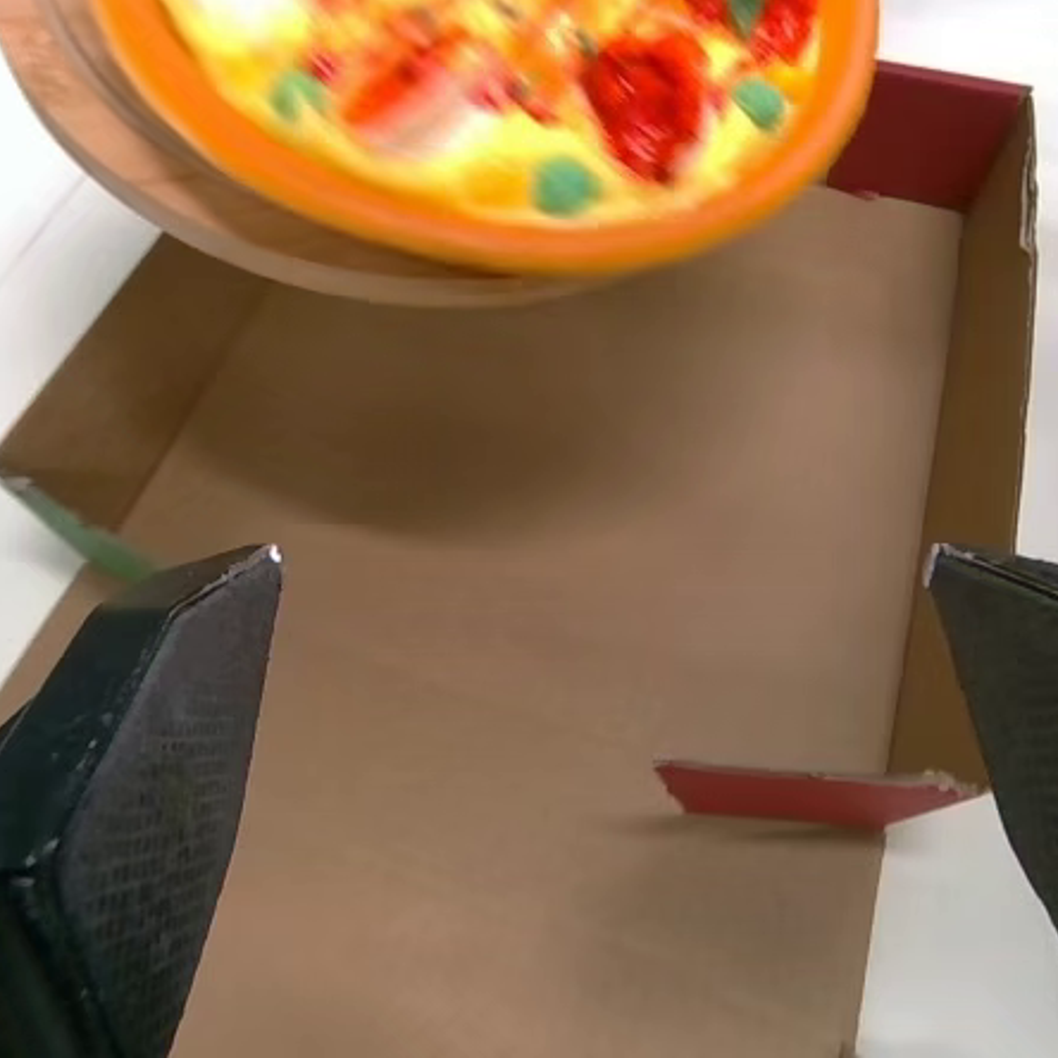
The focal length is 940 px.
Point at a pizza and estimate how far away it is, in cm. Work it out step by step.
Position in the image: (503, 67)
Edges: (203, 69), (813, 69)
Span in pixels = 813 - 203 = 610 px
Real span: about 12.8 cm
Distance = focal length * real span / span in pixels = 940 * 12.8 / 610 = 19.7 cm
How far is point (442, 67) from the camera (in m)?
0.190
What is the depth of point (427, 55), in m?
0.191
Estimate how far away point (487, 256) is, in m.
0.175
